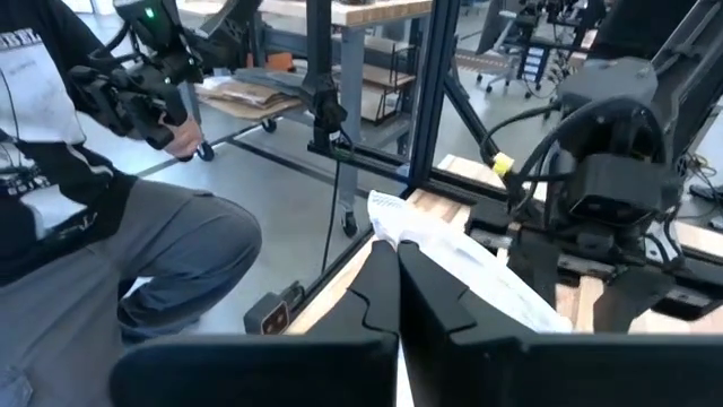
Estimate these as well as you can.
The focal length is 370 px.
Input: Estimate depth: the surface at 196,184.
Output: Roughly 2.20 m
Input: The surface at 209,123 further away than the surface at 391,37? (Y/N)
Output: Y
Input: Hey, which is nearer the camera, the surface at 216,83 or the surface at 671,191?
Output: The surface at 671,191
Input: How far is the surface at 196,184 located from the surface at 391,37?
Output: Roughly 1.41 m
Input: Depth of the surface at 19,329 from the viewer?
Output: Roughly 0.51 m
